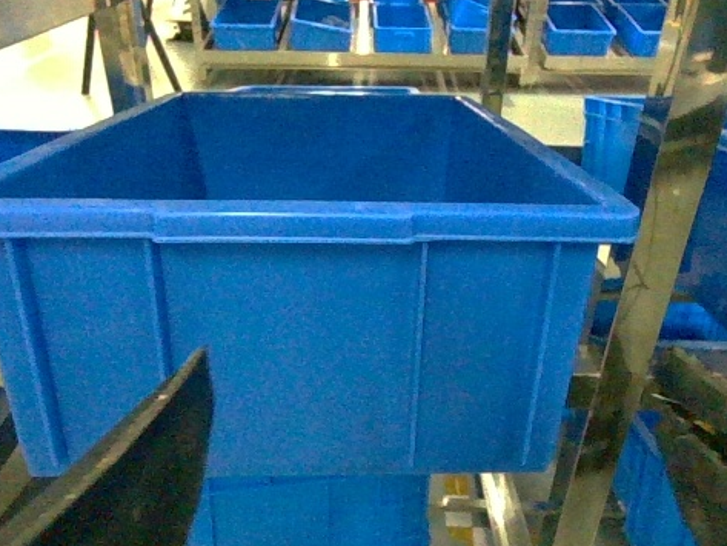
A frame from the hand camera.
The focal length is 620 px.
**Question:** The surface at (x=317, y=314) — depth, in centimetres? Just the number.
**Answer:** 32.0

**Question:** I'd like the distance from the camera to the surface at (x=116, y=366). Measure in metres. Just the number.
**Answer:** 0.332

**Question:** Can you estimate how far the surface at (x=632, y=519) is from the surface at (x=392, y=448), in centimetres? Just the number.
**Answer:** 62.4

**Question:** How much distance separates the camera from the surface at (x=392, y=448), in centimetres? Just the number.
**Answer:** 36.2

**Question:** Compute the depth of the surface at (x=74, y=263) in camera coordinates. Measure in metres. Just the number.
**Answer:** 0.303

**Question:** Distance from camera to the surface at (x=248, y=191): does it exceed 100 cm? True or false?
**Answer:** false

